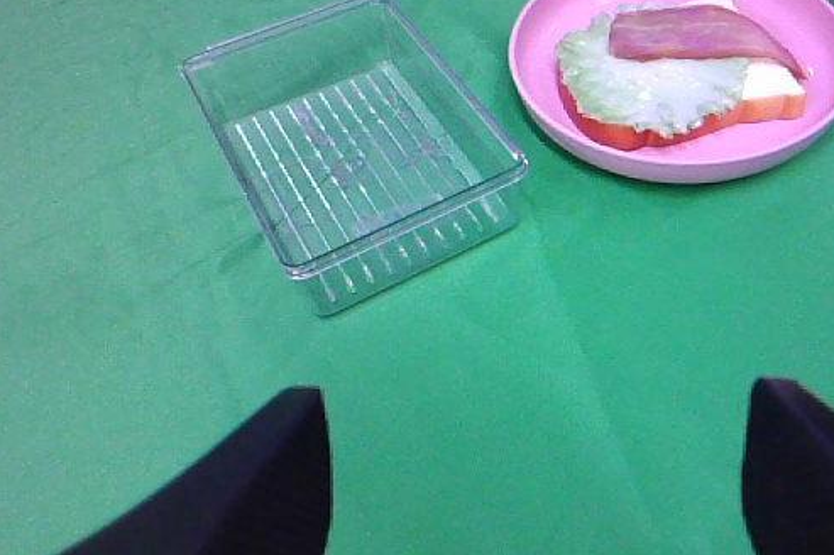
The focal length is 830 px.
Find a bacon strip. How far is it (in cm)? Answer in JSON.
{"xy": [684, 31], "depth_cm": 52.1}
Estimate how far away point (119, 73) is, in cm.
57.0
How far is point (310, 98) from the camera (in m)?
0.543
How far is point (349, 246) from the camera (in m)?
0.397
